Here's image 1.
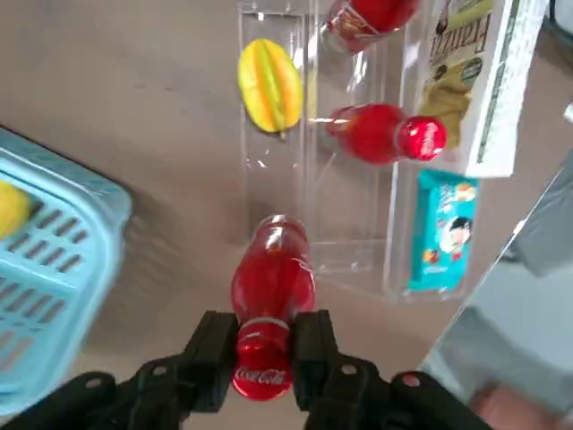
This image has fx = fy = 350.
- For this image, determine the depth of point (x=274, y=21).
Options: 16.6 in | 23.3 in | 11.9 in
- 16.6 in
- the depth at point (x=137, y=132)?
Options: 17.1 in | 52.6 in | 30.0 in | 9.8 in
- 17.1 in
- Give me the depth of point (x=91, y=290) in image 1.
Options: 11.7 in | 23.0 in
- 11.7 in
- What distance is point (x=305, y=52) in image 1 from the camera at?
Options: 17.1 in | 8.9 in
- 17.1 in
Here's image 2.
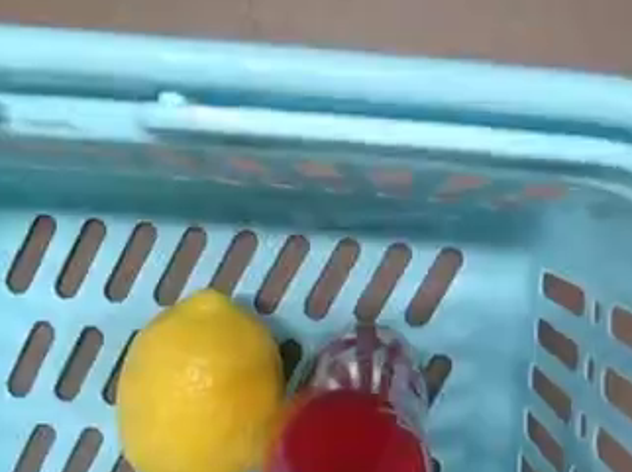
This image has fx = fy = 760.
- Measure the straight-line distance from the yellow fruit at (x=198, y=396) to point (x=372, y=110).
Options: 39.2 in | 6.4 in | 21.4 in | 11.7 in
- 6.4 in
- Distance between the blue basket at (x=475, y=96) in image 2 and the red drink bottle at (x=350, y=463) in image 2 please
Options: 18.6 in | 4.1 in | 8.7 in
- 4.1 in
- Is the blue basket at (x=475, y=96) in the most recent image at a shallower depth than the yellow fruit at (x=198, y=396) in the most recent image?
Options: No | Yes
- Yes
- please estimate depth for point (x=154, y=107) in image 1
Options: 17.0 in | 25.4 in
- 17.0 in
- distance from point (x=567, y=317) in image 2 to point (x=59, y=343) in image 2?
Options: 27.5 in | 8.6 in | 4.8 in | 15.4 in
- 8.6 in
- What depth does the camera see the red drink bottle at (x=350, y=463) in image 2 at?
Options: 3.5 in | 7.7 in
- 7.7 in
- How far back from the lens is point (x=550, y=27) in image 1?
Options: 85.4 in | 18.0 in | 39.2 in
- 18.0 in
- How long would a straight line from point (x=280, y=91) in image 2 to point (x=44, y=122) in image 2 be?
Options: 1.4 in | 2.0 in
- 2.0 in
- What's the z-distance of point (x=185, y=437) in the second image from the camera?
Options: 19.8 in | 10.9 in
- 10.9 in
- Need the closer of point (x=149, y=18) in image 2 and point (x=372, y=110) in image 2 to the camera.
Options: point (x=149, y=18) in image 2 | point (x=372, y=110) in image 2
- point (x=372, y=110) in image 2
